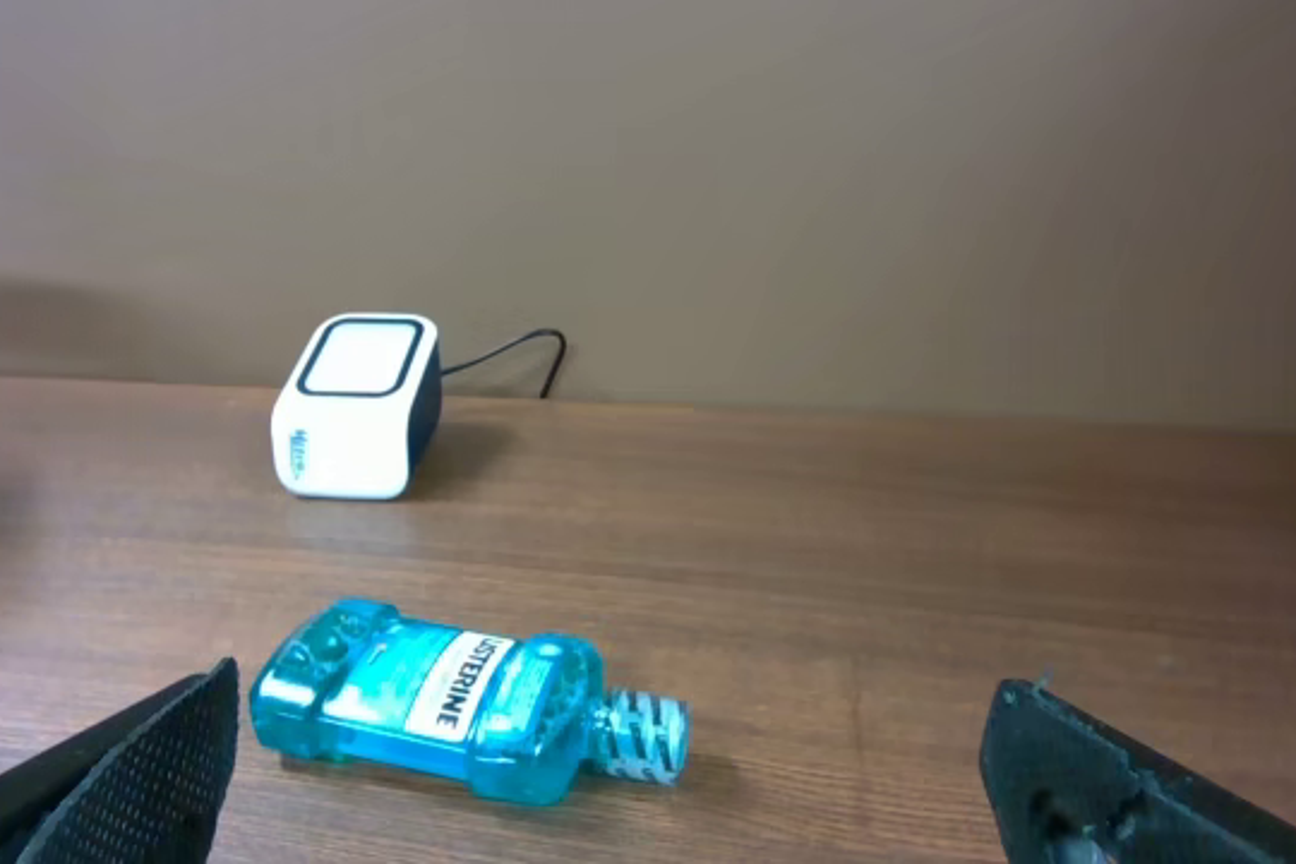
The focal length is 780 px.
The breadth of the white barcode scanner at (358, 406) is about 10 cm.
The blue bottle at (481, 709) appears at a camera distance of 28 cm.
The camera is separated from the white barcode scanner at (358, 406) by 48 cm.
